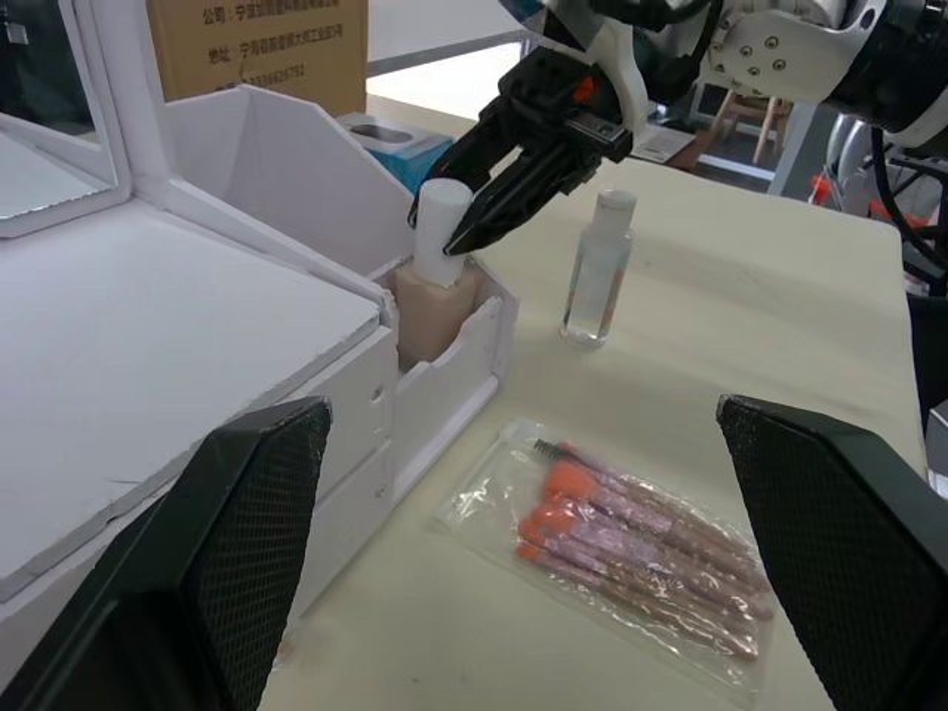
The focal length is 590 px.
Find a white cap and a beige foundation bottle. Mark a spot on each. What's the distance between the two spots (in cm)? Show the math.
White cap: at (446, 199), depth ≈ 26.2 cm
Beige foundation bottle: at (436, 285), depth ≈ 28.3 cm
Offset in the image plane ≈ 3.7 cm
Depth offset = 28.3 − 26.2 = 2.1 cm
Total distance = √(offset in the image plane² + depth offset²) = √(3.7² + 2.1²) = 4.3 cm
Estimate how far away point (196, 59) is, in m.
0.46
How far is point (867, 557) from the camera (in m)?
0.07
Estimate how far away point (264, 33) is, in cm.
51.2
